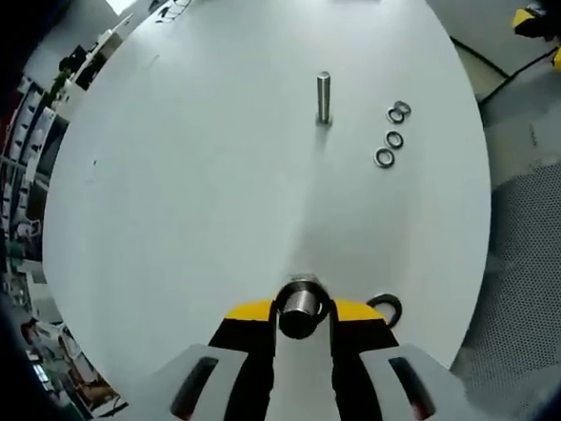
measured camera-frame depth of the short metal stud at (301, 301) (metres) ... 0.105
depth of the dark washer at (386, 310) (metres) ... 0.139
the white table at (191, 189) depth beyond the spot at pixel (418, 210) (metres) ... 0.045
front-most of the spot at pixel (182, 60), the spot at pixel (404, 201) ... spot at pixel (404, 201)
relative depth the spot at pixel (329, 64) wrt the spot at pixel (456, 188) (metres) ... 0.048
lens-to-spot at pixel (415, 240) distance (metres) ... 0.143
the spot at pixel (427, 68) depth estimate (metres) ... 0.164
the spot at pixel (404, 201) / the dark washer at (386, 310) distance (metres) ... 0.096
